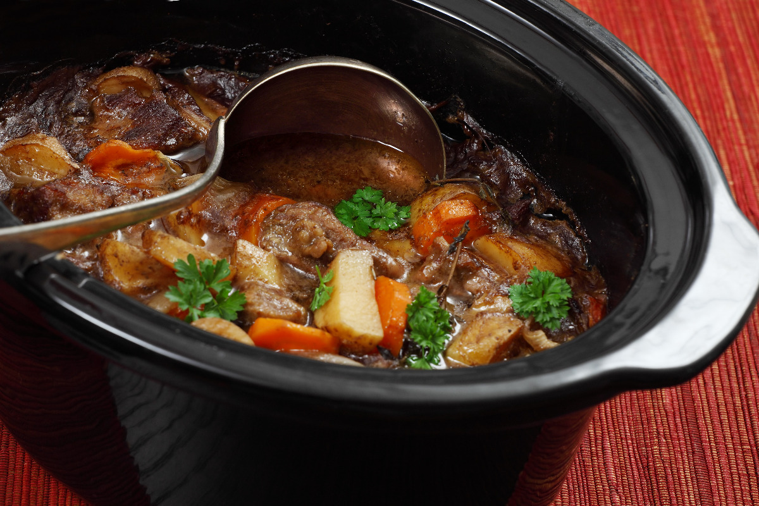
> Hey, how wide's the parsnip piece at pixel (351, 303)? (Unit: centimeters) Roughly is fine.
roughly 2 centimeters
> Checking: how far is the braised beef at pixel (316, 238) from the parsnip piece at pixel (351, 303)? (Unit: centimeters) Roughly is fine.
5 centimeters or so.
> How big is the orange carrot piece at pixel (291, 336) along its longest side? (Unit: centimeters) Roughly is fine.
About 3 centimeters.
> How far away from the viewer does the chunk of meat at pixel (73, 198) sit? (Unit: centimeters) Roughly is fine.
Close to 42 centimeters.
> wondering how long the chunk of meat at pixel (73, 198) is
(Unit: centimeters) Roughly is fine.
Best guess, 6 centimeters.
